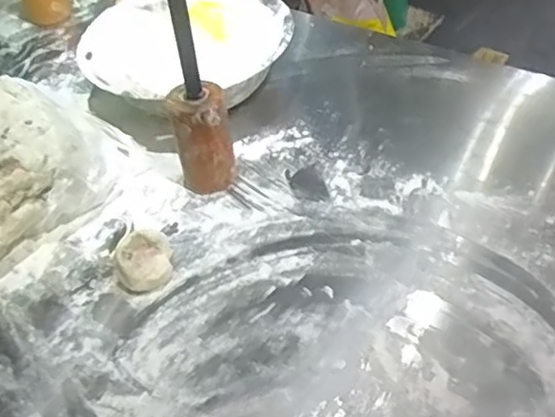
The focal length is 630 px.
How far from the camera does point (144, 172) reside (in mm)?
785

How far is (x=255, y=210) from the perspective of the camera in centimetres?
71.8

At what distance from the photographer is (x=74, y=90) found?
3.077 ft

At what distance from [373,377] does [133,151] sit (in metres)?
0.416

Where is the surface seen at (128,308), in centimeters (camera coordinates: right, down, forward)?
(-14.8, 9.9, 64.3)

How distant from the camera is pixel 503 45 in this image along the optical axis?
2.212 meters

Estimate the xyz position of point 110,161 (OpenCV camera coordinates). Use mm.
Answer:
(-200, -56, 767)

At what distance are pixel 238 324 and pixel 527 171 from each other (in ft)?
1.216

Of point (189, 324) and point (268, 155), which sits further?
point (268, 155)

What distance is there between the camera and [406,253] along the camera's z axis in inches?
25.64

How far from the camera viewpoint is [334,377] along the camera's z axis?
0.566 m

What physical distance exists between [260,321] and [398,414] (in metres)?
0.156

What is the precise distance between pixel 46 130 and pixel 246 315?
0.325 meters

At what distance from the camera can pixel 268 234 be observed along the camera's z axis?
2.272 feet

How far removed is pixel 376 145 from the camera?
2.504ft

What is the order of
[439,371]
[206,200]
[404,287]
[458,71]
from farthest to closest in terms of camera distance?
1. [458,71]
2. [206,200]
3. [404,287]
4. [439,371]

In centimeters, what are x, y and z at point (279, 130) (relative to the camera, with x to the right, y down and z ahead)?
(0.3, -10.1, 81.4)

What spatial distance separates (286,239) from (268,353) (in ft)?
0.456

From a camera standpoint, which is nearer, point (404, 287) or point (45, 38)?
point (404, 287)

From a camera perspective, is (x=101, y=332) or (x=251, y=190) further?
(x=251, y=190)

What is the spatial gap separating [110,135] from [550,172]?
0.527 metres

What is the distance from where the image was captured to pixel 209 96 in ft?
2.242

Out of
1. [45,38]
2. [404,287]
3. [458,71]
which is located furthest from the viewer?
[45,38]
